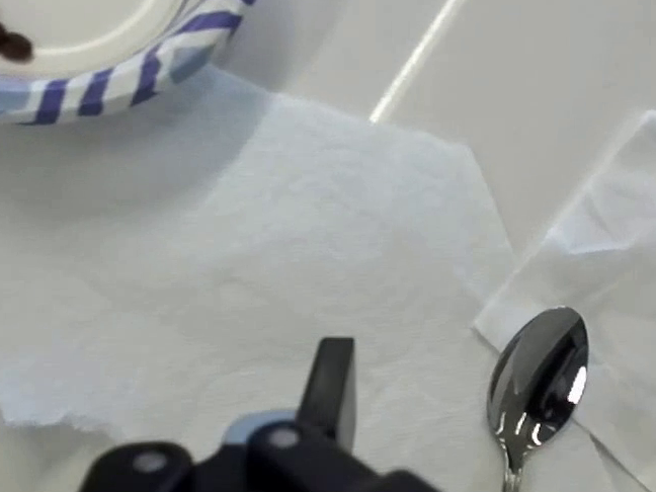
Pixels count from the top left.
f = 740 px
**Question:** How far is the spot at [104, 4] to the spoon located at [530, 398]?
**Answer:** ~20.1 cm

**Question:** depth of the spot at [574, 338]
**Answer:** ~26.1 cm

**Question:** Quick one: depth of the spoon located at [530, 398]?
**Answer:** ~26.0 cm

